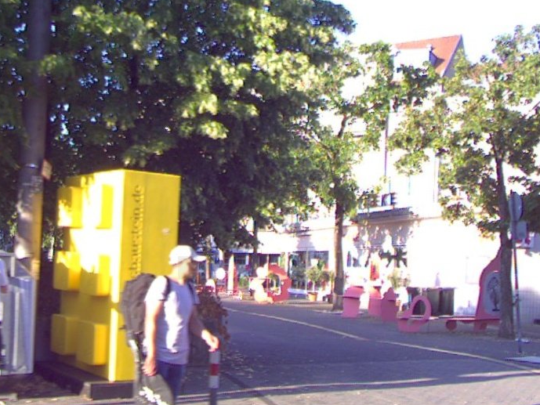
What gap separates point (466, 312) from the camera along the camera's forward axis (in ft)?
74.6

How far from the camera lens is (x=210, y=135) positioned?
1015cm

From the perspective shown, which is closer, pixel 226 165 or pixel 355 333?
pixel 226 165

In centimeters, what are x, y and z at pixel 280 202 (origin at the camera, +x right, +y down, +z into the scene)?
(12, 1, 1086)

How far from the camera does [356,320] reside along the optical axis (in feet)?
76.1

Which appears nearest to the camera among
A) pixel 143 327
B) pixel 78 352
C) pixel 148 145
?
pixel 143 327

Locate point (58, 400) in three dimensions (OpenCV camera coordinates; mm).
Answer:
(-2149, 1937, 7540)

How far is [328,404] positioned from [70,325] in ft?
10.2

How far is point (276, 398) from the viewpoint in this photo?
8.60 m

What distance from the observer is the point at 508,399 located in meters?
10.1

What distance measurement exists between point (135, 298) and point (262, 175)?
222 inches

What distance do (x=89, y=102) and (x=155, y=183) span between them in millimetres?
1539

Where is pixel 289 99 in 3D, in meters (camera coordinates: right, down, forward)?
(0.22, -1.33, 10.81)

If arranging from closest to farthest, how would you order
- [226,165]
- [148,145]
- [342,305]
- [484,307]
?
[148,145] → [226,165] → [484,307] → [342,305]

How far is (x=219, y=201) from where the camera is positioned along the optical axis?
35.9 feet

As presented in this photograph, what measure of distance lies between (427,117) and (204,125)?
527 inches

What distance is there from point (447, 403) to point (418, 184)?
61603 mm

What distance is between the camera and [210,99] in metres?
9.25

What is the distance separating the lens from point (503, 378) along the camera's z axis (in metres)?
11.8

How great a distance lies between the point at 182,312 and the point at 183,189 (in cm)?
430

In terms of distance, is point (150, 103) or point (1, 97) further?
point (150, 103)

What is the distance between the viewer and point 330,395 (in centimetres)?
911

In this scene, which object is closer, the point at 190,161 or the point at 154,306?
the point at 154,306
